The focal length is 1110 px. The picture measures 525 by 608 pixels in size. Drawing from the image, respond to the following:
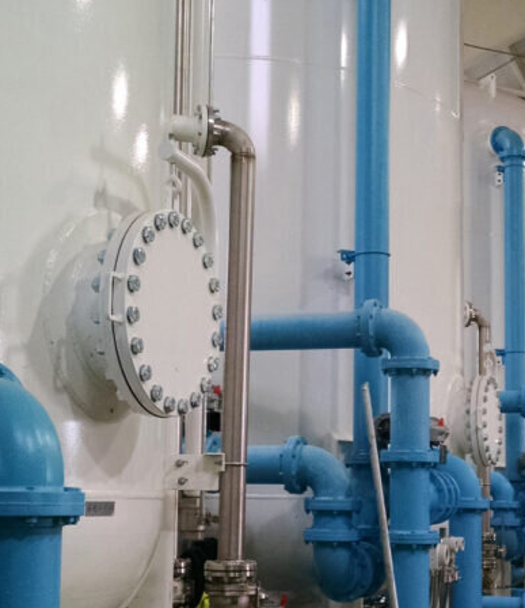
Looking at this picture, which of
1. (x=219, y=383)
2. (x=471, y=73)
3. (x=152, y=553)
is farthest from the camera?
(x=471, y=73)

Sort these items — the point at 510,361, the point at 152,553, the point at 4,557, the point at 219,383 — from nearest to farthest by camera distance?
the point at 4,557 < the point at 152,553 < the point at 219,383 < the point at 510,361

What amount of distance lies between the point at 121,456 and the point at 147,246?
1.65 feet

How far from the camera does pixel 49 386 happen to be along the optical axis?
2.23 m

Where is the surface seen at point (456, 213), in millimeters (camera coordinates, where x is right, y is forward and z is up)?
(1040, 5932, 483)

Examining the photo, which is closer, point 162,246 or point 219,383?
point 162,246

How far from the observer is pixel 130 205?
2.58 metres

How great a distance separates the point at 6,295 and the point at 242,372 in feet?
2.88

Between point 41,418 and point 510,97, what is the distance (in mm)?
8062

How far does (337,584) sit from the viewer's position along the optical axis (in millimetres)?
4604

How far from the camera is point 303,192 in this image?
5165 millimetres

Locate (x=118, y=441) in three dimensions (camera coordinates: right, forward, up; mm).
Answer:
(-322, 2472, -308)

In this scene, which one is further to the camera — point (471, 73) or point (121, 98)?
point (471, 73)

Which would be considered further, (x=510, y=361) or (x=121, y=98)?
(x=510, y=361)

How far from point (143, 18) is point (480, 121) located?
6.29 m

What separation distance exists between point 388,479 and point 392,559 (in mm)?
396

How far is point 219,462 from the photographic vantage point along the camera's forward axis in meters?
2.89

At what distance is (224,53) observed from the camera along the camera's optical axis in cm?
525

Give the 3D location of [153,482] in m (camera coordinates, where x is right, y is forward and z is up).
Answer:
(-0.26, 2.68, -0.43)

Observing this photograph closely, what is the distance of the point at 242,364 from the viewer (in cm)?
288

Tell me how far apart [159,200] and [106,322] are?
2.11ft

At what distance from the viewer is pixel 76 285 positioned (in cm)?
228

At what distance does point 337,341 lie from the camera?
15.1ft
